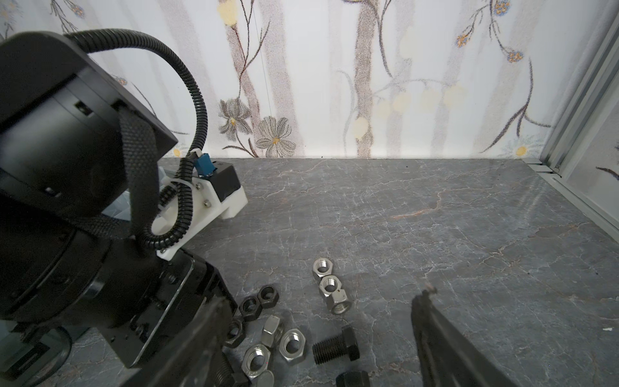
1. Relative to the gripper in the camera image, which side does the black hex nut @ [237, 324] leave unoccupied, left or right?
right
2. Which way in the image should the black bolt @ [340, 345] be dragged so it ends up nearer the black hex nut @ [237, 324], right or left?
left
